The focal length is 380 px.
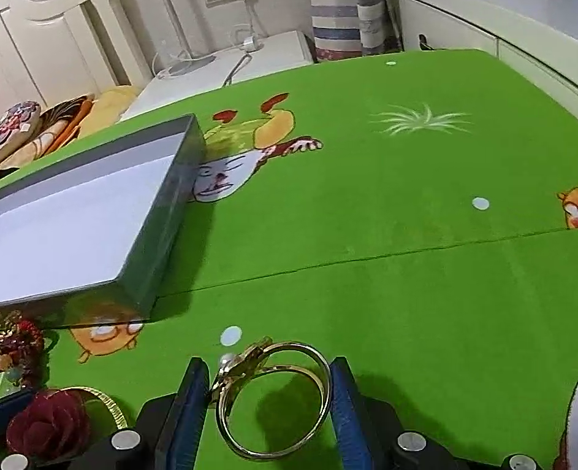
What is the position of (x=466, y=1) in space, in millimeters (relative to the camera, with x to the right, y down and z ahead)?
(218, -290, 360)

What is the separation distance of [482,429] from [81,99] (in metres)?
1.368

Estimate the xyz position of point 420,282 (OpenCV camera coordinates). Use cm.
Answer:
(5.9, 2.0, 16.1)

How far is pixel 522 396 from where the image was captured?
0.367 feet

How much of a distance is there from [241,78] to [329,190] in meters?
0.761

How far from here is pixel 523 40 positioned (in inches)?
10.84

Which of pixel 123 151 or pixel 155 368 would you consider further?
pixel 123 151

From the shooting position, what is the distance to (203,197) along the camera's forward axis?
0.814 feet

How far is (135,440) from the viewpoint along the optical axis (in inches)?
2.69

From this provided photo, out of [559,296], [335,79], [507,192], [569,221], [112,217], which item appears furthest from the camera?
[335,79]

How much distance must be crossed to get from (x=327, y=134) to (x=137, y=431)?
0.787 ft

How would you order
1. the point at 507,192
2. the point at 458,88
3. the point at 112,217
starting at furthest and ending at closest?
the point at 458,88
the point at 112,217
the point at 507,192

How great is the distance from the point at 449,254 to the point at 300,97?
22.1 centimetres

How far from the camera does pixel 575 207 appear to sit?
169mm

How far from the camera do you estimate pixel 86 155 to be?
307 millimetres

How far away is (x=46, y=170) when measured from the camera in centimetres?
31.7

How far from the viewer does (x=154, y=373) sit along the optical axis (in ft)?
0.516

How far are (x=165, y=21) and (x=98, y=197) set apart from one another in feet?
3.609

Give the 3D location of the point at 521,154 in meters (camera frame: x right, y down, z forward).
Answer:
(0.152, -0.056, 0.210)

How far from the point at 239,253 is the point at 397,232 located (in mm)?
83

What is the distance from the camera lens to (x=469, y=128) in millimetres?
241

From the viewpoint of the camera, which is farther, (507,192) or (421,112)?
(421,112)

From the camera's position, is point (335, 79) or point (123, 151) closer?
point (123, 151)
